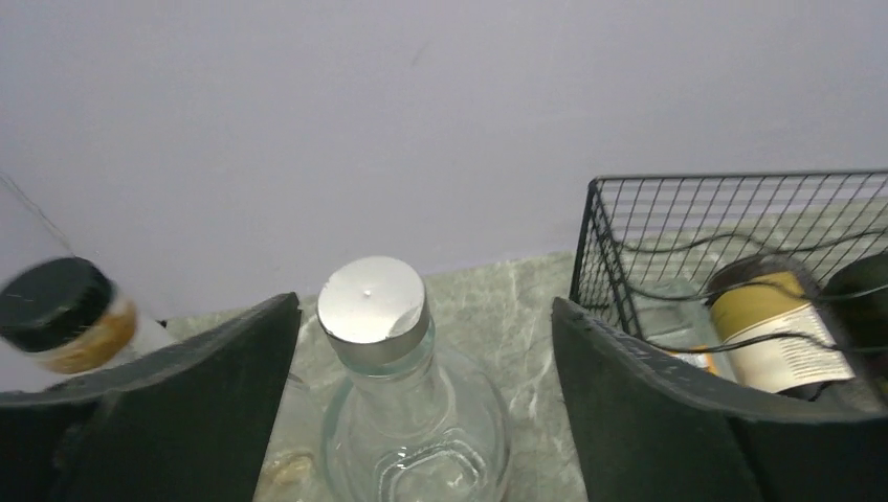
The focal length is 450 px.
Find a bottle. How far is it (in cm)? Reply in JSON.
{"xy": [75, 324], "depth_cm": 12.7}
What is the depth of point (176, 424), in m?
0.08
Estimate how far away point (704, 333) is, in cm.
30.1
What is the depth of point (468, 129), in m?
0.36
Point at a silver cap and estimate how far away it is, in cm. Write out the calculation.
Location: (374, 318)
Edge pixels: (351, 262), (399, 358)
Span in the image = √((399 - 351)² + (358 - 262)²) = 107 px
True span ≈ 3.3 cm
Depth = focal length · true span / span in the image = 450 · 3.3 / 107 = 13.9 cm
